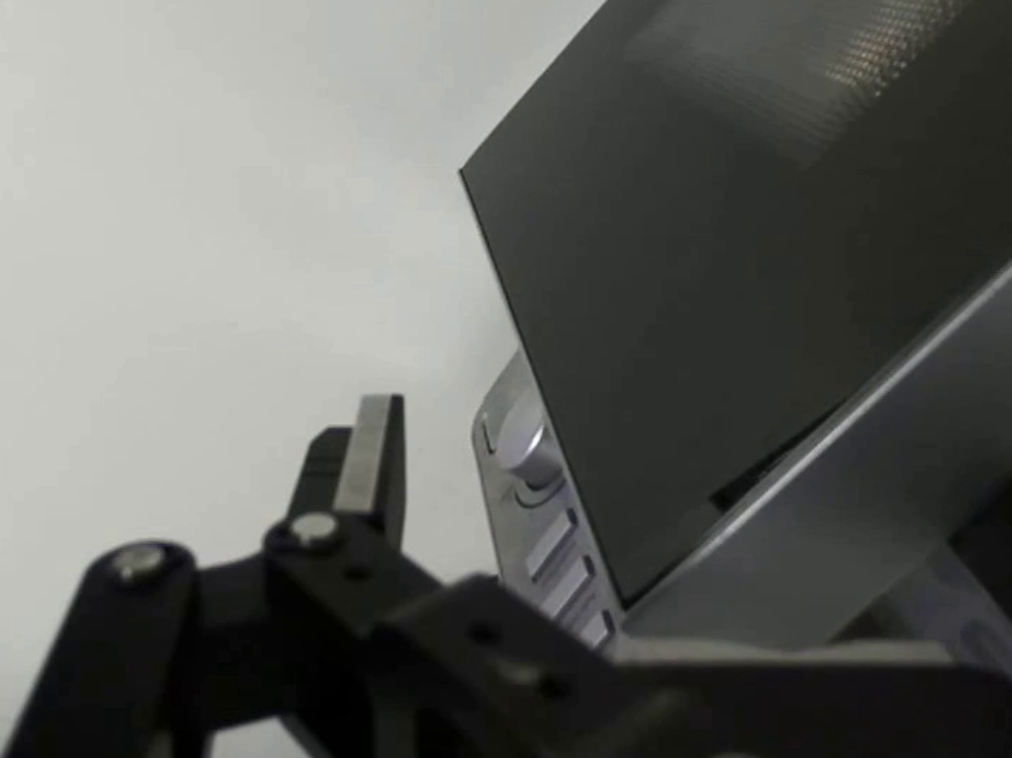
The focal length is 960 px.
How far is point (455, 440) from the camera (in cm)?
41.1
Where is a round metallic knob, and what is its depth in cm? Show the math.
Pixel: (526, 451)
Edges: (509, 409), (540, 489)
Size in the image = √((540 − 509)² + (489 − 409)²) = 86 px
Physical size ≈ 2.8 cm
Distance = focal length × physical size / size in the image = 960 × 2.8 / 86 = 31.3 cm
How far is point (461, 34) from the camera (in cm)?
34.7
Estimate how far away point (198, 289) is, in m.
0.373
